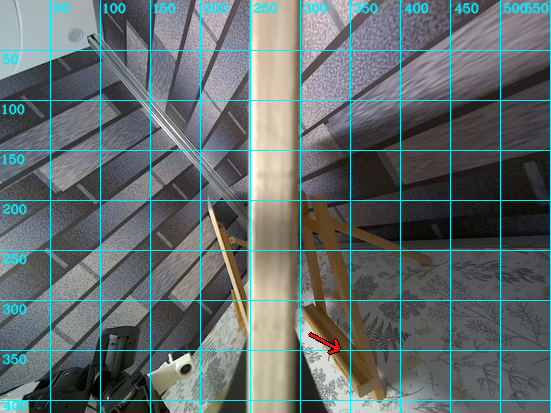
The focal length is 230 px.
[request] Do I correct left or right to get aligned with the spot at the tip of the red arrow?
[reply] Right.
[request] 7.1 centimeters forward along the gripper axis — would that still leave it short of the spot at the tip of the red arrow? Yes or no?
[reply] Yes.
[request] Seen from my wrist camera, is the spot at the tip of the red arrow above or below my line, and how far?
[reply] 25.2 centimeters down.
